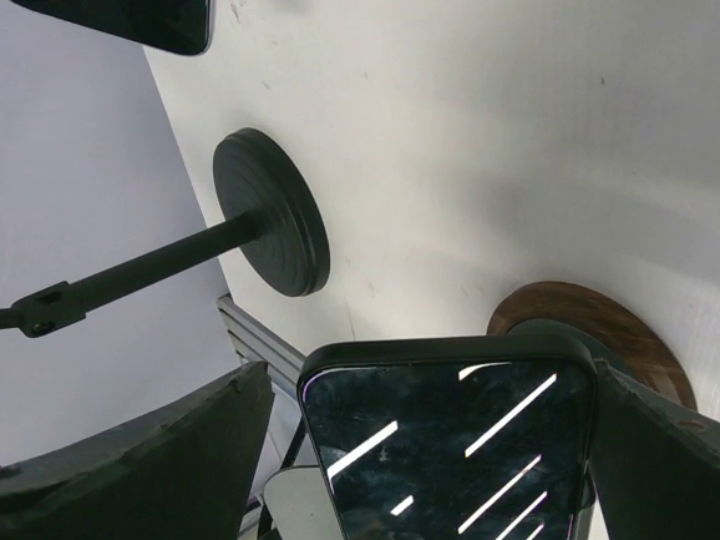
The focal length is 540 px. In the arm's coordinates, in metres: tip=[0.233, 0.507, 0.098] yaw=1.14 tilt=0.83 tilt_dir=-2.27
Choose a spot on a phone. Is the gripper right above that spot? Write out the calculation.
Phone: pixel (449, 420)
Spot straight below the gripper: (587, 258)
Offset right in the picture ≈ 0.018 m (measured in the arm's xy plane; from this camera angle, the point appears left of the landing spot)
Offset up in the picture ≈ 0.002 m
Picture right, in the arm's axes = (cos(yaw), sin(yaw)) = (cos(1.14), sin(1.14)) = (0.418, 0.909)
Picture up, in the arm's axes = (-sin(yaw), cos(yaw)) = (-0.909, 0.418)
Move = offset right * picture right + offset up * picture up = 0.018 * (0.418, 0.909) + 0.002 * (-0.909, 0.418) = (0.006, 0.017) m
Target = tip + move = (0.233, 0.507) + (0.006, 0.017) = (0.239, 0.524) m
Distance to move = sqrt(0.006^2 + 0.017^2) = 0.018 m
Lined up (within 0.02 m)? 0.018 < 0.02, so yes
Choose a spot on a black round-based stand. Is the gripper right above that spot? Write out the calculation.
Black round-based stand: pixel (262, 187)
Spot straight below the gripper: (587, 258)
Offset right in the picture ≈ -0.203 m
Offset up in the picture ≈ -0.038 m (measured in the arm's xy plane; from this camera angle, the point appears above the landing spot)
Picture right, in the arm's axes = (cos(yaw), sin(yaw)) = (cos(1.14), sin(1.14)) = (0.418, 0.909)
Picture up, in the arm's axes = (-sin(yaw), cos(yaw)) = (-0.909, 0.418)
Move = offset right * picture right + offset up * picture up = -0.203 * (0.418, 0.909) + (-0.038) * (-0.909, 0.418) = (-0.050, -0.200) m
Target = tip + move = (0.233, 0.507) + (-0.050, -0.200) = (0.183, 0.307) m
Distance to move = sqrt((-0.050)^2 + (-0.200)^2) = 0.206 m
Lined up (within 0.02 m)? 0.206 >= 0.02, so no
